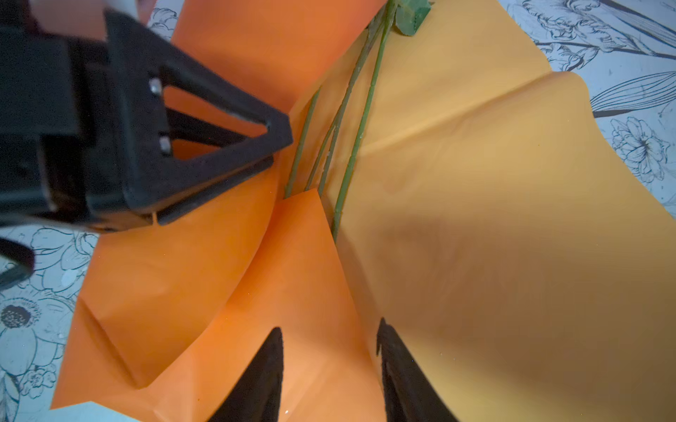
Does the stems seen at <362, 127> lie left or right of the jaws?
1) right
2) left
1) right
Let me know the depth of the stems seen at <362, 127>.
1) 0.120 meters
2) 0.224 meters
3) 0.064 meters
2) 0.224 meters
